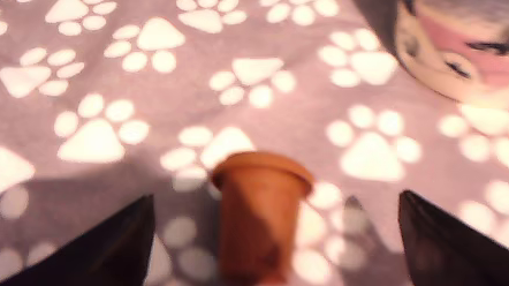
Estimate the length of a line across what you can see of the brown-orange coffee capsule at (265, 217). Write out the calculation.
True size ≈ 3.7 cm
Edges: (258, 151), (273, 284)
Apparent size = sqrt((273 - 258)^2 + (284 - 151)^2) = 134 px
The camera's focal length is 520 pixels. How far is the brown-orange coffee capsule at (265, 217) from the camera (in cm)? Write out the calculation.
Distance = focal length * true size / apparent size = 520 * 3.7 / 134 = 14.4 cm
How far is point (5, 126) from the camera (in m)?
0.19
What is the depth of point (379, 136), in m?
0.18
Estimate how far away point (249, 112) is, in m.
0.19
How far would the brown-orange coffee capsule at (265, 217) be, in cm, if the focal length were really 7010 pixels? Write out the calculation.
Distance = focal length * true size / apparent size = 7010 * 3.7 / 134 = 193.6 cm
